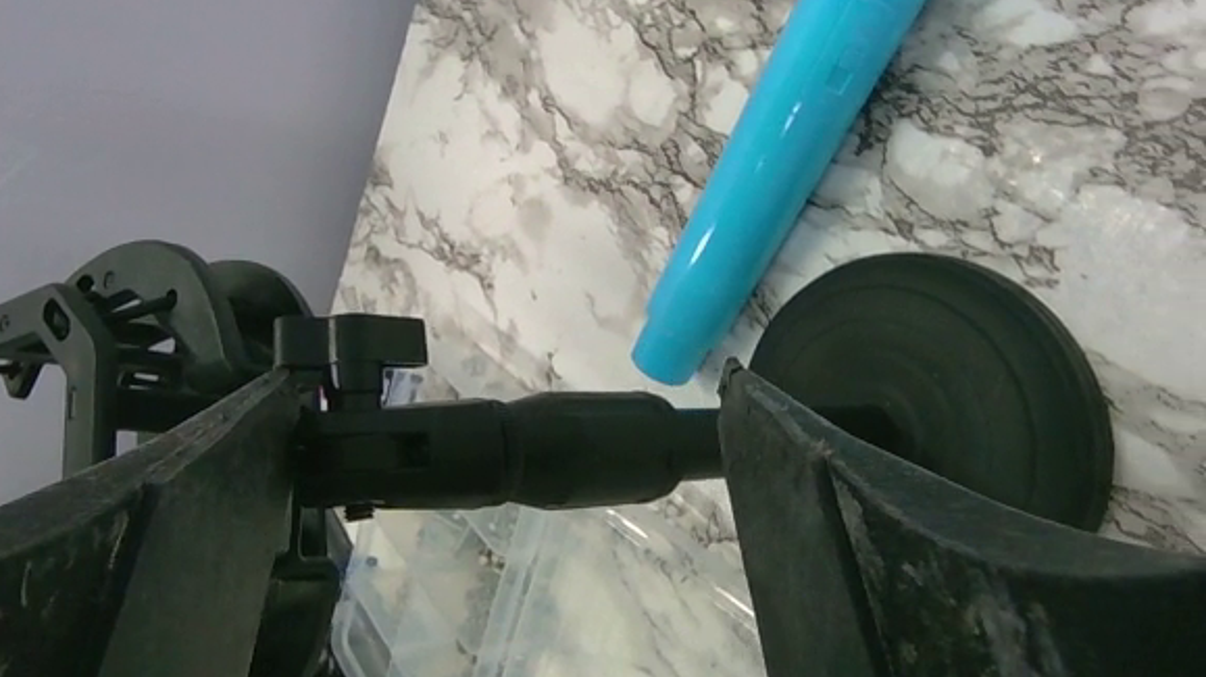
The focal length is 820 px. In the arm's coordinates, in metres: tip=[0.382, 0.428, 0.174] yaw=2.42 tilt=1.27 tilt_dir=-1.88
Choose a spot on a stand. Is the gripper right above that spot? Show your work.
Stand: at (561, 448)
Going straight down, the gripper lands at: (908, 406)
Offset right in the image ≈ -0.005 m
Offset up in the image ≈ -0.011 m
Image right, in the arm's axes = (cos(yaw), sin(yaw)) = (cos(2.42), sin(2.42)) = (-0.751, 0.661)
Image up, in the arm's axes = (-sin(yaw), cos(yaw)) = (-0.661, -0.751)
Move = offset right × image right + offset up × image up = -0.005 × (-0.751, 0.661) + (-0.011) × (-0.661, -0.751) = (0.011, 0.005) m
Goal = tip + move = (0.382, 0.428) + (0.011, 0.005) = (0.393, 0.433) m
Length of the move = √(0.011² + 0.005²) = 0.012 m
Lined up (within 0.02 m)? 0.012 < 0.02, so yes
